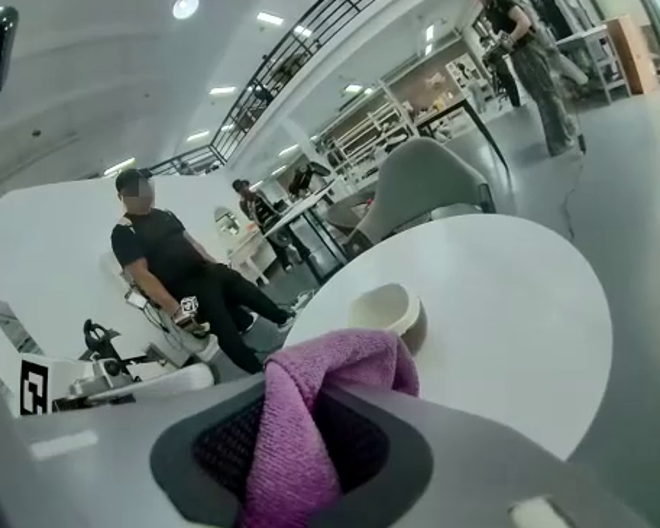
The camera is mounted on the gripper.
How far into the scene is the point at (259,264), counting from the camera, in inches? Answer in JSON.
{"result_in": 145.3}
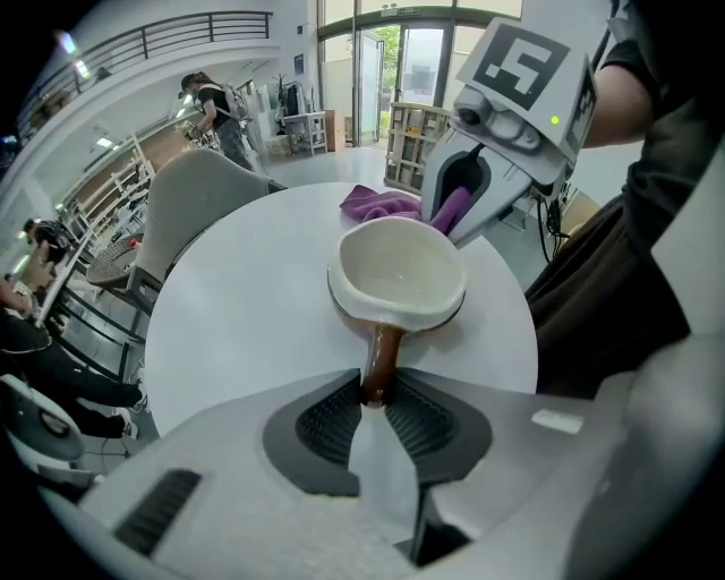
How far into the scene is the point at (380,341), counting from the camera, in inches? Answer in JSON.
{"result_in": 3.9}
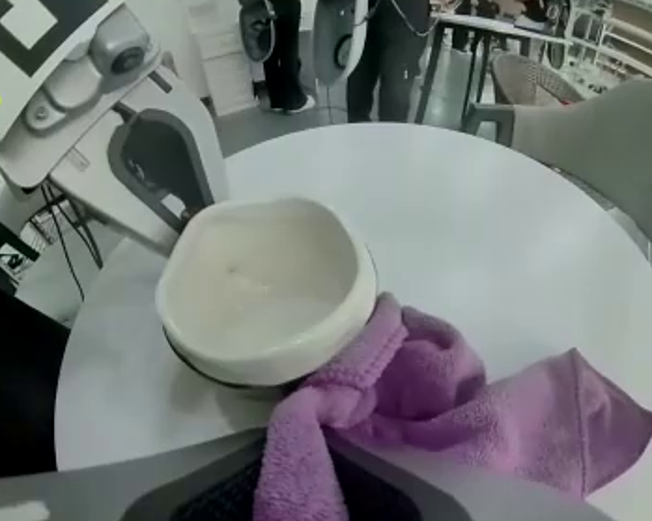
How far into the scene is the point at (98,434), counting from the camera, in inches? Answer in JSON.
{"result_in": 5.1}
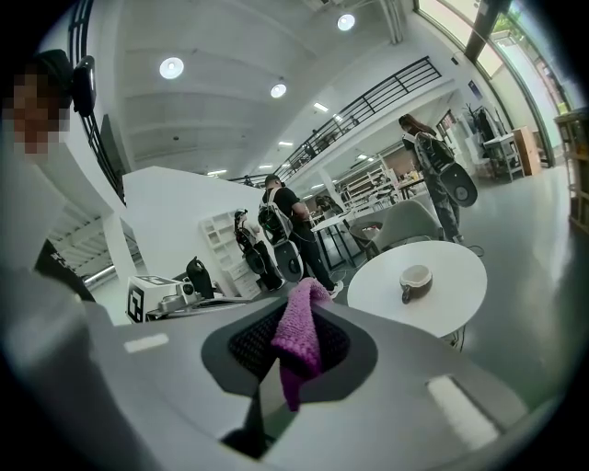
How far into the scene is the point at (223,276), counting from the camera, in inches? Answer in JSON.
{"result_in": 106.4}
